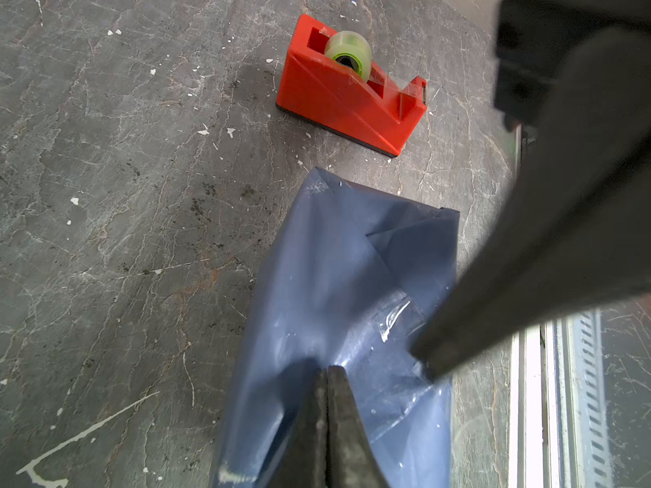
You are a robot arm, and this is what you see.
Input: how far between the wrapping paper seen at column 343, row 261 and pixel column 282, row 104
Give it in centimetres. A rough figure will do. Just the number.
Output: 23
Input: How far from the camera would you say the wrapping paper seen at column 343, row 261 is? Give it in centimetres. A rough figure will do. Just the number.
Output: 10
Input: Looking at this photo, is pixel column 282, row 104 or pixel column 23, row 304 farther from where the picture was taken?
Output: pixel column 282, row 104
